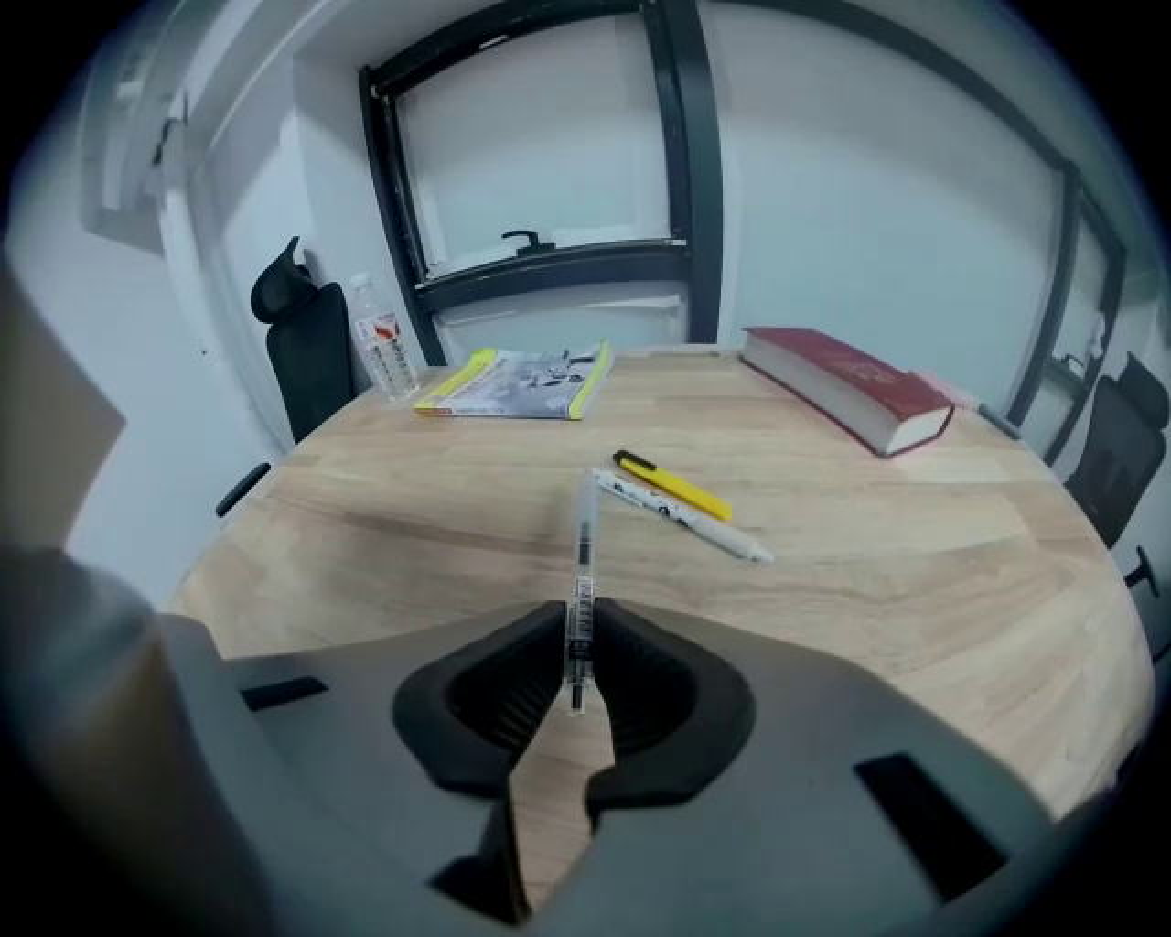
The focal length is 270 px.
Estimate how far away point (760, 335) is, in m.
0.341
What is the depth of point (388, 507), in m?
0.232
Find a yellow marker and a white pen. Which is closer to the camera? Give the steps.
Yellow marker: pixel (628, 460), depth ≈ 22.8 cm
White pen: pixel (709, 527), depth ≈ 16.9 cm
Depths: 16.9 < 22.8
Closer to the camera: white pen
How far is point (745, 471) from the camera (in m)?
0.213
